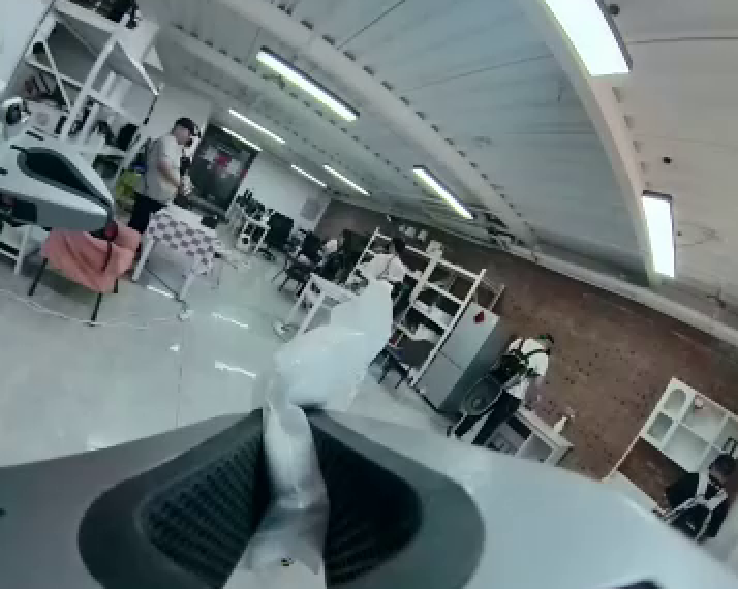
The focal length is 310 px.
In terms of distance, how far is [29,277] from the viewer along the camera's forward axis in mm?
2178

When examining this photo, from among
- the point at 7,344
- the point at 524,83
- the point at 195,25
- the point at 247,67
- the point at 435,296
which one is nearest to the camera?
the point at 7,344

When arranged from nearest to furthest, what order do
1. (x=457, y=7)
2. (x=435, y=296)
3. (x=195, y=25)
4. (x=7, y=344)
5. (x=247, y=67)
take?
1. (x=7, y=344)
2. (x=457, y=7)
3. (x=195, y=25)
4. (x=247, y=67)
5. (x=435, y=296)

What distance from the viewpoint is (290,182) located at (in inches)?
338.48

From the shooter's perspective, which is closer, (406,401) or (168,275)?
(168,275)

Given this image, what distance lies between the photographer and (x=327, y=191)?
363.31 inches

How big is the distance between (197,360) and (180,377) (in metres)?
0.468

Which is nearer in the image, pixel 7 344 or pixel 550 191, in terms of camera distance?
pixel 7 344

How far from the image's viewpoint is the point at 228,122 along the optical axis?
7.190 m

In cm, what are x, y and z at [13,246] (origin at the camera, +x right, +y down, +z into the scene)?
(-385.6, -42.9, 201.1)

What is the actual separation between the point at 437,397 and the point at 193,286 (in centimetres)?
550.4

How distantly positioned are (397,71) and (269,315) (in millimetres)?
4911

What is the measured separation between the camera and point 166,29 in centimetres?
441.7

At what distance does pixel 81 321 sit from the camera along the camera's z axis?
2369 mm

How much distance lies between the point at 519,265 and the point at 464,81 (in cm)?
509.5

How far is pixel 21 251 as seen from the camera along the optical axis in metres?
2.029

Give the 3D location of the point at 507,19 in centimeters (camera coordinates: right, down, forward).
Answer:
(139.0, -234.0, 218.8)

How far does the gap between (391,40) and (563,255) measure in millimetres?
5744

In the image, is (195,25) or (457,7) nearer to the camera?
(457,7)

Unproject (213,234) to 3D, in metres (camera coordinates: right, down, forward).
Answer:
(-2.260, -0.871, 4.145)

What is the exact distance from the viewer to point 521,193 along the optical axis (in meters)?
5.698

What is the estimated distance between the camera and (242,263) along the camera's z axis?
329.09 inches

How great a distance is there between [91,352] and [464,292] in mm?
8012
